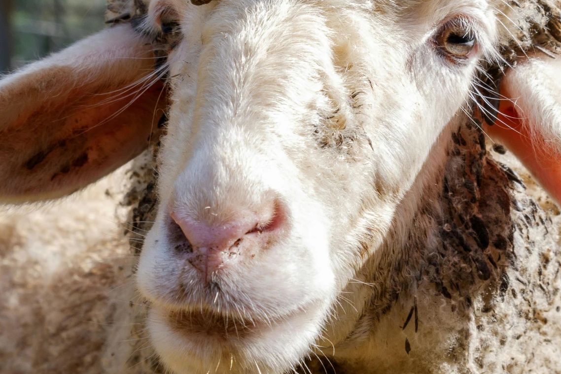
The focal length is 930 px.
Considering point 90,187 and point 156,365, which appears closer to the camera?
point 156,365

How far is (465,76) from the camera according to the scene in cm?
169

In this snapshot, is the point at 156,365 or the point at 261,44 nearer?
the point at 261,44

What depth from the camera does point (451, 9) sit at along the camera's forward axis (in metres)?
1.64

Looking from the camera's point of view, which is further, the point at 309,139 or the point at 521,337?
the point at 521,337

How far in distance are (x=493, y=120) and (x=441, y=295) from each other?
0.36 m

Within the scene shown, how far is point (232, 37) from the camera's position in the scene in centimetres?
152

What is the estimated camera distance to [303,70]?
4.76 ft

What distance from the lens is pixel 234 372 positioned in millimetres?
1436

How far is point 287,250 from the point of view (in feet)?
4.41

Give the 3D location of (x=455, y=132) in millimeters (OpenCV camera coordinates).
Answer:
(334, -103, 1764)

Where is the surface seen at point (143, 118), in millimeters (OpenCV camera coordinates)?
(-296, -150, 2038)

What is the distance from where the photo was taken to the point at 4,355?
7.46 ft

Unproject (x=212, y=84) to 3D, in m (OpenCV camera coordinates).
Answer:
(-0.11, -0.16, 1.47)

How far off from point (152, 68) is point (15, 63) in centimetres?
405

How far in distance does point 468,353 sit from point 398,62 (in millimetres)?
565

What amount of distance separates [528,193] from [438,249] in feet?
0.95

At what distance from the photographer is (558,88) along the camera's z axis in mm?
1732

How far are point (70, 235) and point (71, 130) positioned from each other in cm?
59

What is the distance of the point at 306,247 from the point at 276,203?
83 mm

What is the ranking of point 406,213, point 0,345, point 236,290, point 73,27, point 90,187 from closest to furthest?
point 236,290 → point 406,213 → point 0,345 → point 90,187 → point 73,27

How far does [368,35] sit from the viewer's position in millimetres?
1544

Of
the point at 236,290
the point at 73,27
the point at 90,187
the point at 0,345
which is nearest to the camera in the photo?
the point at 236,290
